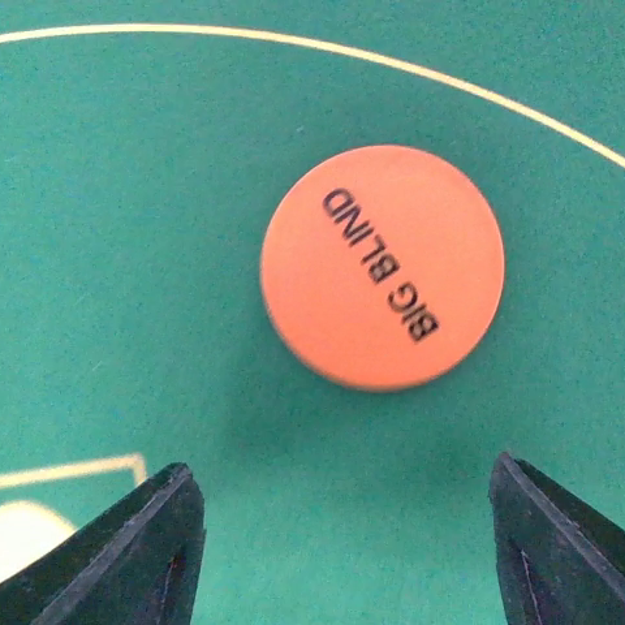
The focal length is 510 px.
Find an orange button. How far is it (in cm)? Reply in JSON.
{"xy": [384, 250], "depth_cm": 10.3}
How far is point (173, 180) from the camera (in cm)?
11.1
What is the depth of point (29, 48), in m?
0.113
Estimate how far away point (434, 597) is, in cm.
10.8
